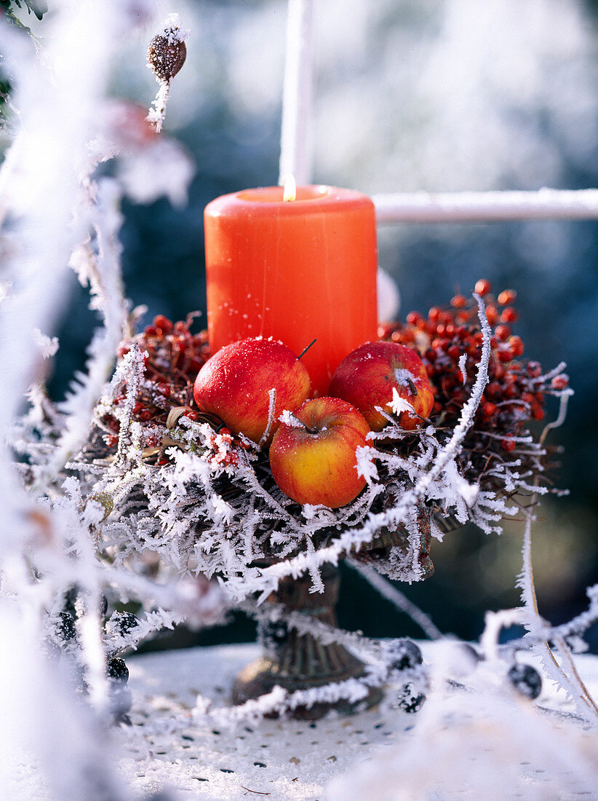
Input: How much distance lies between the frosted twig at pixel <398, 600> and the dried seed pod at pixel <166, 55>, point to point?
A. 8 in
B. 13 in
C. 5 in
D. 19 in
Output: B.
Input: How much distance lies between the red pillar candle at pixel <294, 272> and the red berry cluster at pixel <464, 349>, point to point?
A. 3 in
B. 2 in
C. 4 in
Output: C.
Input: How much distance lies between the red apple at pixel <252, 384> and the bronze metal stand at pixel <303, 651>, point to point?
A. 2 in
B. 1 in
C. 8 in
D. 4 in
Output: C.
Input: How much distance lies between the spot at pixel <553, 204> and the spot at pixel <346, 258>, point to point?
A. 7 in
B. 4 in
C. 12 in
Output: A.
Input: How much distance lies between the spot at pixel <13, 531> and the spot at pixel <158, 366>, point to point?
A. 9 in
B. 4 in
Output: A.
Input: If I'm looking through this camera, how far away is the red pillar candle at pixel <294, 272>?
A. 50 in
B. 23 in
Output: B.
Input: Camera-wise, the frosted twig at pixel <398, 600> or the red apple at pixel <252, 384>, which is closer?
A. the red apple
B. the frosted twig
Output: A.
